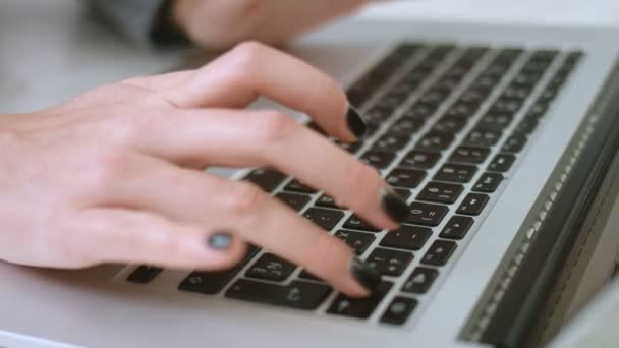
- please estimate depth for the laptop keyboard @ [427, 166]
Roughly is fine.
- 586 millimetres
